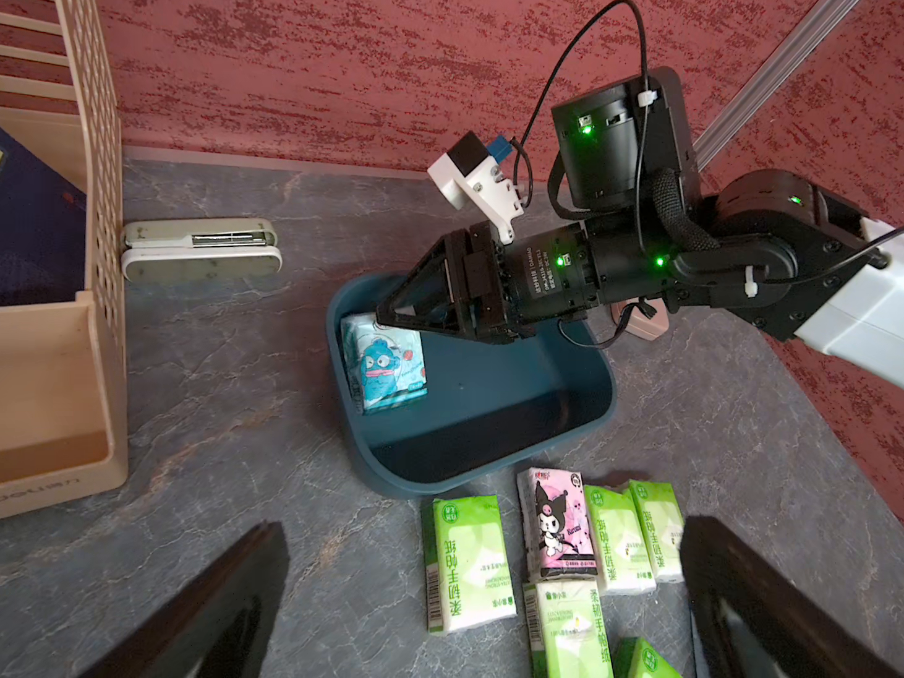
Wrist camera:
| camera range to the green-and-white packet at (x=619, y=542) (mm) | 340 |
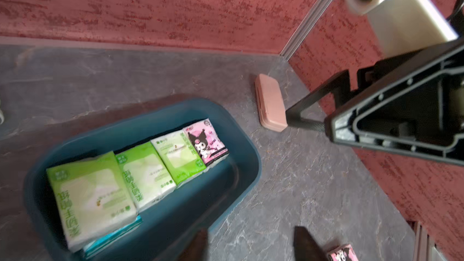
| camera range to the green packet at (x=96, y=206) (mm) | 173 |
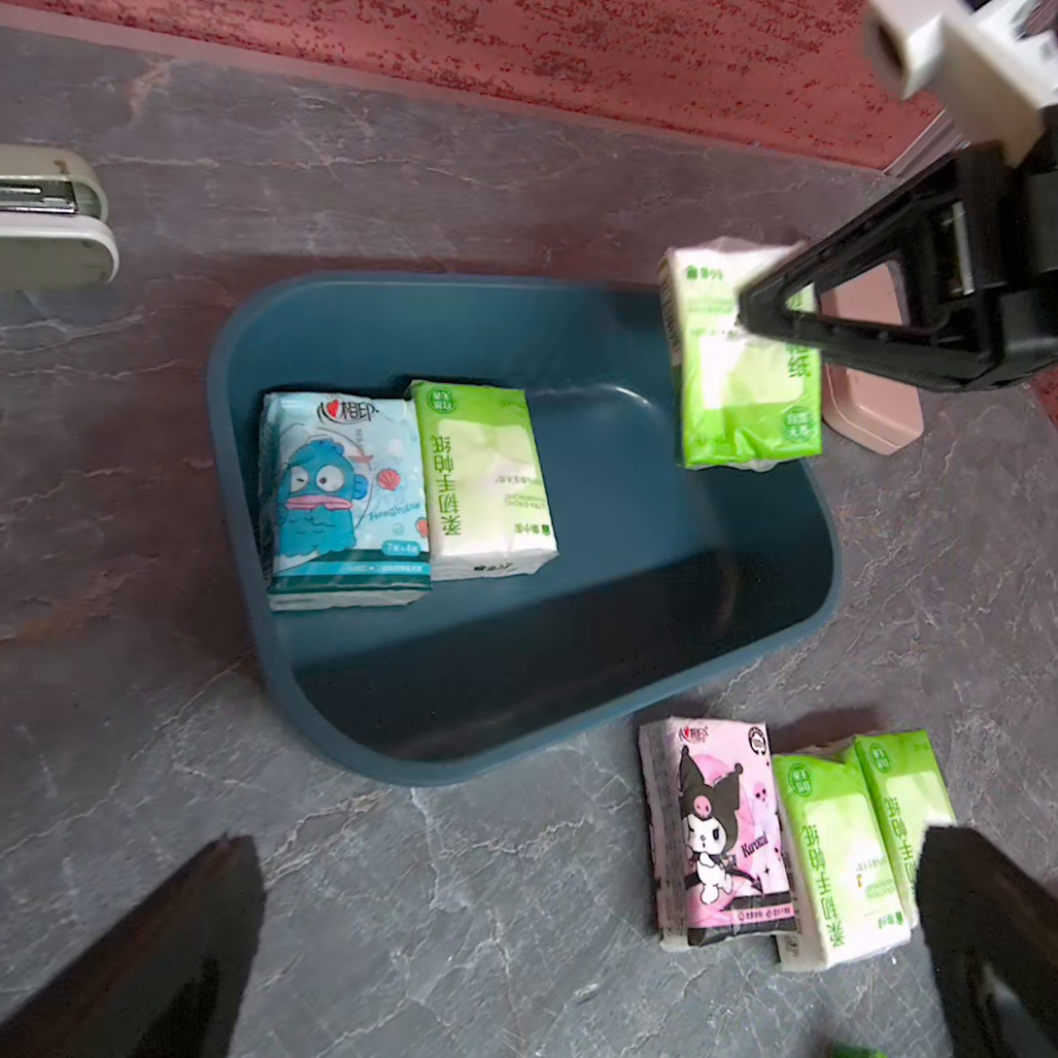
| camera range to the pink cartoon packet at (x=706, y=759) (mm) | 274 |
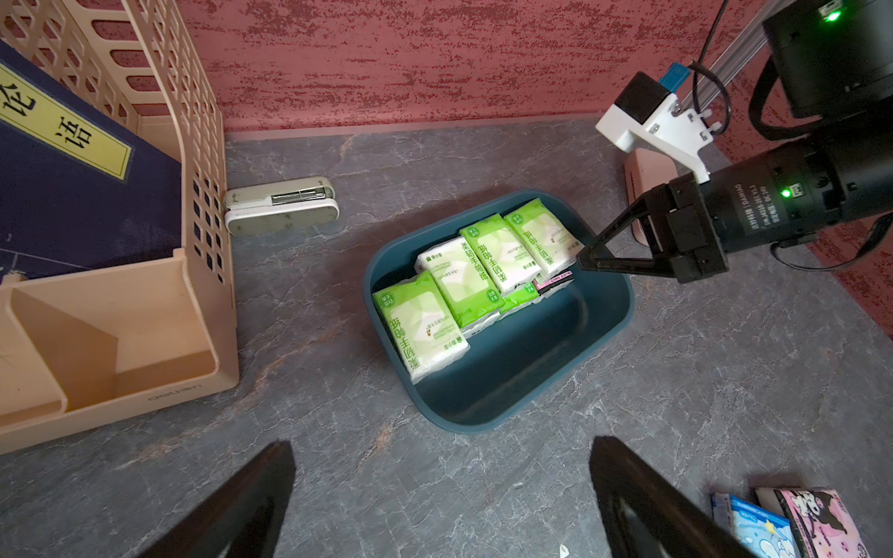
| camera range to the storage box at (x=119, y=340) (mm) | 247 |
